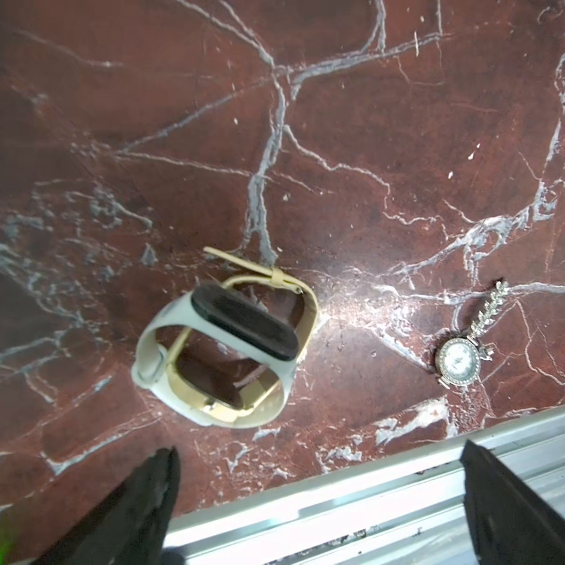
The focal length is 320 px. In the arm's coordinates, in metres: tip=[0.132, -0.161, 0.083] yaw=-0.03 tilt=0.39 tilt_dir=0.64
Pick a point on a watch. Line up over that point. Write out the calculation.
Watch: at (214, 310)
Where the gripper would land: (290, 387)
Gap right in the image ≈ -0.028 m
Gap up in the image ≈ 0.034 m
Image right, in the arm's axes = (cos(yaw), sin(yaw)) = (cos(-0.03), sin(-0.03)) = (1.000, -0.030)
Image up, in the arm's axes = (-sin(yaw), cos(yaw)) = (0.030, 1.000)
Move = gap right × image right + gap up × image up = -0.028 × (1.000, -0.030) + 0.034 × (0.030, 1.000) = (-0.027, 0.035) m
Goal = tip + move = (0.132, -0.161) + (-0.027, 0.035) = (0.105, -0.126) m
Length of the move = √((-0.027)² + 0.035²) = 0.044 m
Lined up before moving (within 0.02 m)? 0.044 ≥ 0.02, so no
